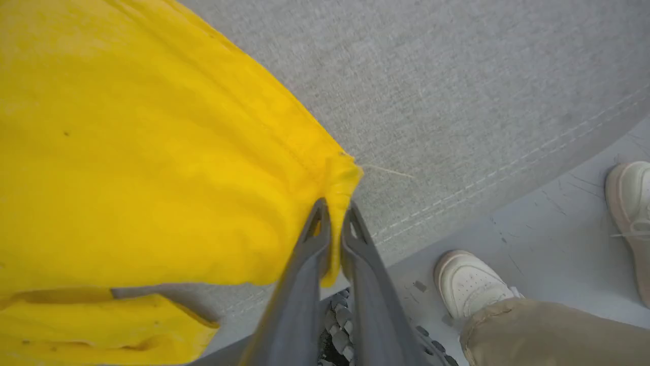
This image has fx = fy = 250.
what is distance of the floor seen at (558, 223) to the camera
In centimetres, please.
It's roughly 41.7 cm from the lens.
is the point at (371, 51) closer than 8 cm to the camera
no
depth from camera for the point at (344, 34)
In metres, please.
I'd estimate 0.115 m.
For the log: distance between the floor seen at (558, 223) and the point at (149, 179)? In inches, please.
Around 22.5 in, point to point.
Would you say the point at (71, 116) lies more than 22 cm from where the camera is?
no
